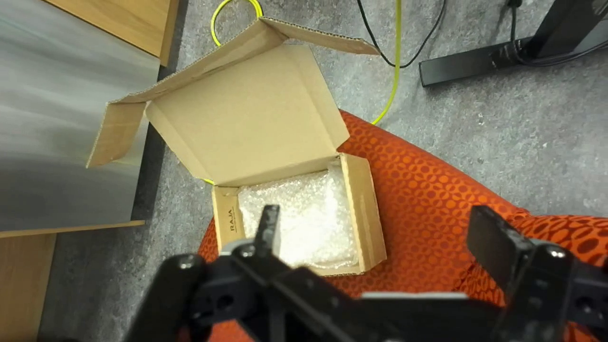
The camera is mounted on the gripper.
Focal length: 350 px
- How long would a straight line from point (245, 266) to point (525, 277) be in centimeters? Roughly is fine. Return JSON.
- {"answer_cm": 8}
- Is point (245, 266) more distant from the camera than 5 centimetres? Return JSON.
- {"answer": true}
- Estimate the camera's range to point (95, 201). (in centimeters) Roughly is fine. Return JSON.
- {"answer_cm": 111}
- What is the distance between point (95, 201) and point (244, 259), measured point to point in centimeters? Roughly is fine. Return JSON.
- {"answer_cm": 120}
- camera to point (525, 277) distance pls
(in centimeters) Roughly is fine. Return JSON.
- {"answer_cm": 9}
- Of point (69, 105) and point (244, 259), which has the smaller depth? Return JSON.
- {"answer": "point (244, 259)"}
